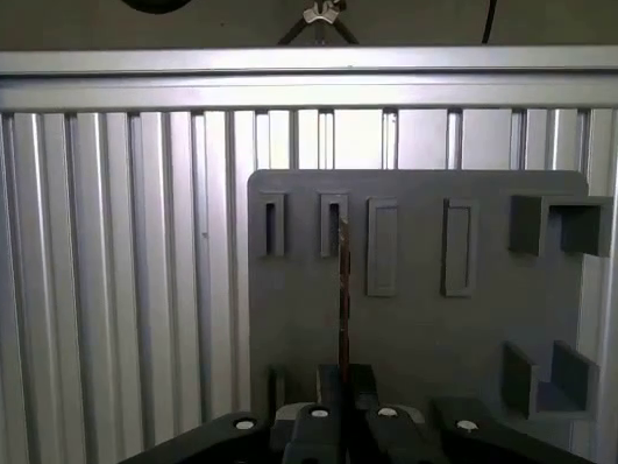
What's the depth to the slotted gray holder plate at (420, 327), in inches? ~11.3 inches
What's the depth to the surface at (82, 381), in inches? ~11.8 inches
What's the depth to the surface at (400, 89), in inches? ~11.0 inches
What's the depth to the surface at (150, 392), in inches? ~11.8 inches
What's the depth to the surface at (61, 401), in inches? ~11.8 inches
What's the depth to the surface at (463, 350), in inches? ~11.3 inches
